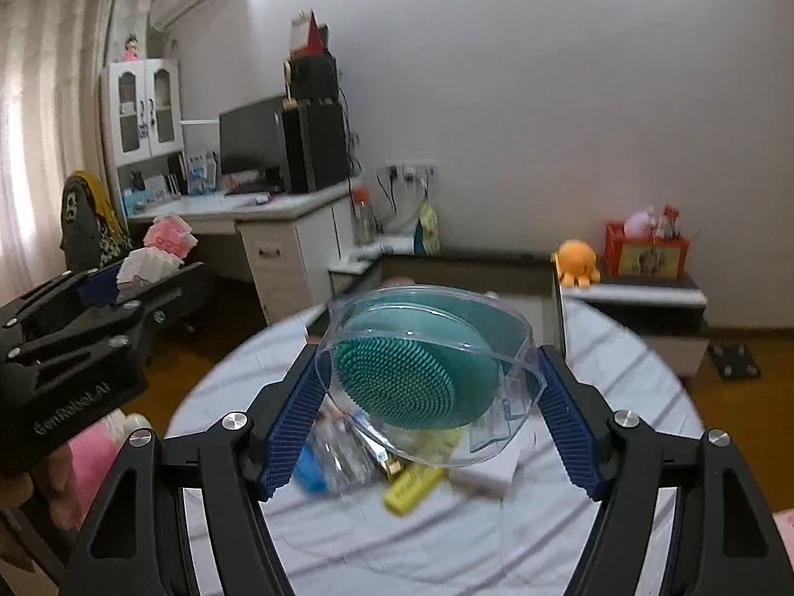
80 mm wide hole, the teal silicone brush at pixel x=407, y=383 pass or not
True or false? true
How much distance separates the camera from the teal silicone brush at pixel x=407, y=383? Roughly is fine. Maybe 94 mm.
